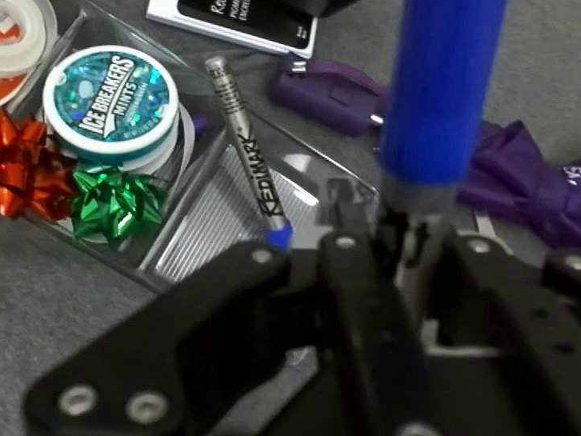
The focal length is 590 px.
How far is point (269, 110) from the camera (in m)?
0.438
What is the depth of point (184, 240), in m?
0.401
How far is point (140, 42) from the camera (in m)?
0.405
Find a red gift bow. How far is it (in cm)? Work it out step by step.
Position in the image: (30, 167)
Edges: (0, 109), (51, 220)
Span in the image = √((51 - 0)² + (220 - 109)²) = 122 px
True span ≈ 6.6 cm
Depth = focal length × true span / span in the image = 590 × 6.6 / 122 = 31.9 cm
